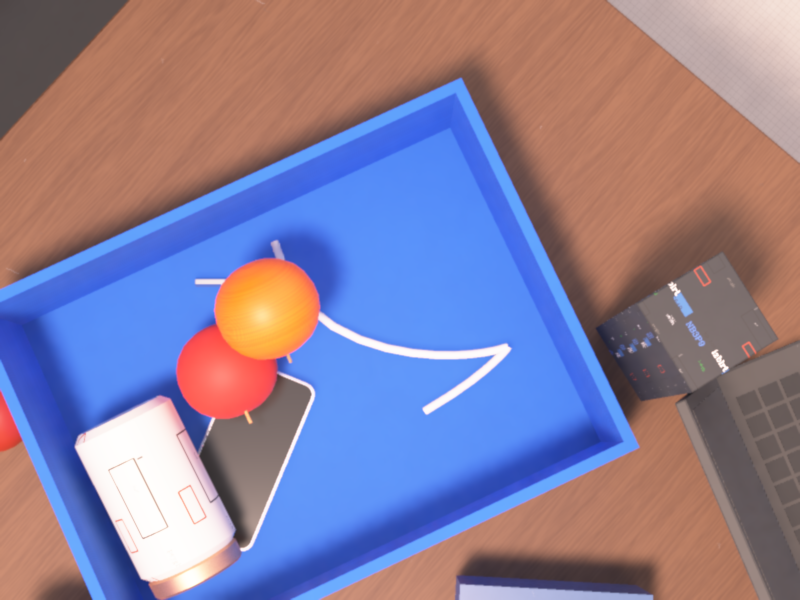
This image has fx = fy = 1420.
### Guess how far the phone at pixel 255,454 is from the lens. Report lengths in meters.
1.130 metres

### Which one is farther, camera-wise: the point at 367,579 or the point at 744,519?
the point at 367,579

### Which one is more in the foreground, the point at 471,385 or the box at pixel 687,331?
the box at pixel 687,331

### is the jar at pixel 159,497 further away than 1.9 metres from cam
no

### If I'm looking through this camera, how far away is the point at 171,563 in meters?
1.046 metres

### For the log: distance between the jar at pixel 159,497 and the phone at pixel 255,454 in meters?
0.108 metres

